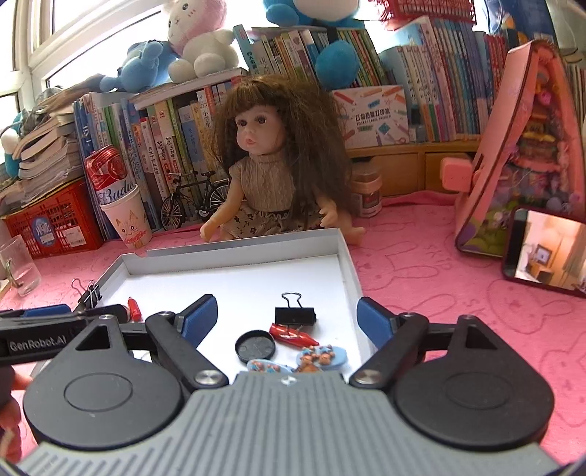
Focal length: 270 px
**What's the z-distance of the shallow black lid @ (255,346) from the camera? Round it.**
Approx. 21 cm

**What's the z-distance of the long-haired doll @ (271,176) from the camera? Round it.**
Approx. 36 cm

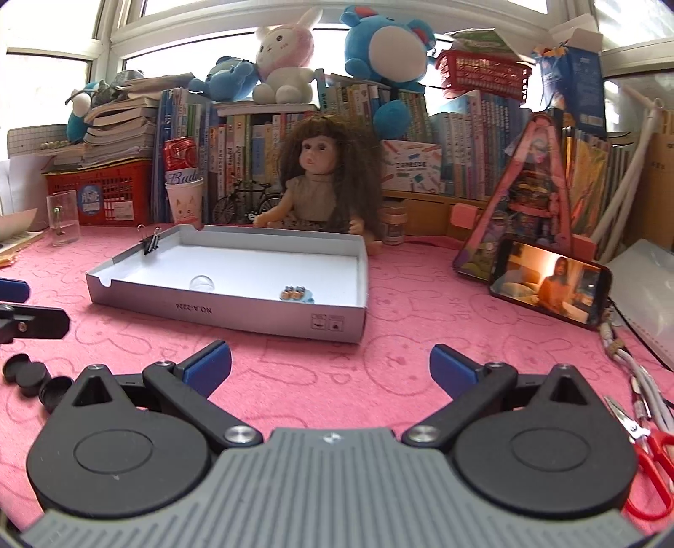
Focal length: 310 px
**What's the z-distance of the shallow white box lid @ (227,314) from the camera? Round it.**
Approx. 26 cm

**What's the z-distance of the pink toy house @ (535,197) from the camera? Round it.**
Approx. 36 cm

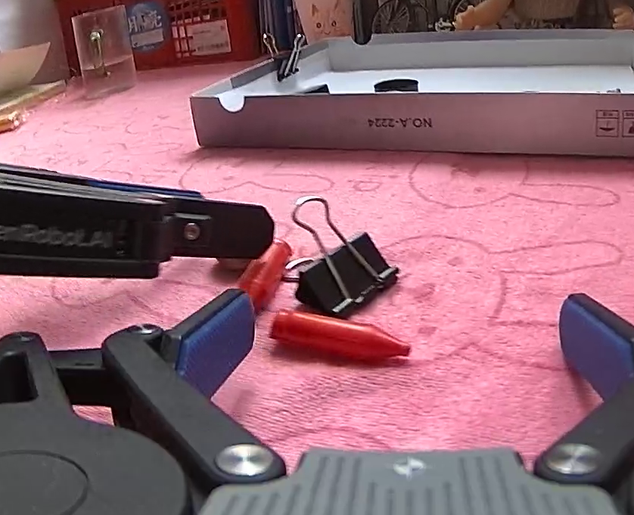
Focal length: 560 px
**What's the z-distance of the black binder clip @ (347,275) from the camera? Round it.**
Approx. 20 cm

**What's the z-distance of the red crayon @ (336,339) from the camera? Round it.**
Approx. 17 cm

